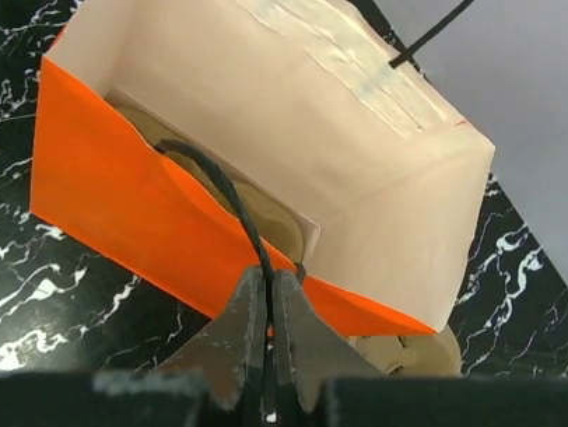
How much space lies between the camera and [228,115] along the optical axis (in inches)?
14.95

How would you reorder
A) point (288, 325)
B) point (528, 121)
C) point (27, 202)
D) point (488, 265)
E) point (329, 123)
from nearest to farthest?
point (288, 325) < point (329, 123) < point (27, 202) < point (528, 121) < point (488, 265)

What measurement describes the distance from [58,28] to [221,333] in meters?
0.466

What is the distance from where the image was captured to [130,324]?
1.538 feet

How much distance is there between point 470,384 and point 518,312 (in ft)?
2.125

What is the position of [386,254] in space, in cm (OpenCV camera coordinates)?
(6.1, 2.4, 32.7)

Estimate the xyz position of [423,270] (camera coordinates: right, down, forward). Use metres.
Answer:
(0.073, 0.030, 0.289)

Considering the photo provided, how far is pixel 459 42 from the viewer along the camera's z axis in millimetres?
557

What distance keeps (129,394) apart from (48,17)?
20.48 inches

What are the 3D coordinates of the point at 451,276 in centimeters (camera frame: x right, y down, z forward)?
(8.6, 3.2, 28.3)

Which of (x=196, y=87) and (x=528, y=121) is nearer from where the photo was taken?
(x=196, y=87)

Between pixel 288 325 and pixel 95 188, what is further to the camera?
pixel 95 188

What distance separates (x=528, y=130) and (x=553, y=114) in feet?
0.121

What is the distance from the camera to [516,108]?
1.814ft

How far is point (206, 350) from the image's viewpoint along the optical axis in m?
0.088

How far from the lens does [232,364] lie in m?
0.082

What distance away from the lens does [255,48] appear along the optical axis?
1.024 feet

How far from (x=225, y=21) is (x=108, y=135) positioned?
0.106 meters

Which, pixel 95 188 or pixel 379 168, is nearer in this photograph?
pixel 95 188

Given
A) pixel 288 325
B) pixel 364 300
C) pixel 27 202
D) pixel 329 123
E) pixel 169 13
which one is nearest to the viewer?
pixel 288 325

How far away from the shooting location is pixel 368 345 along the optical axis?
0.520 m

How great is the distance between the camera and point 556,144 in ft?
1.784
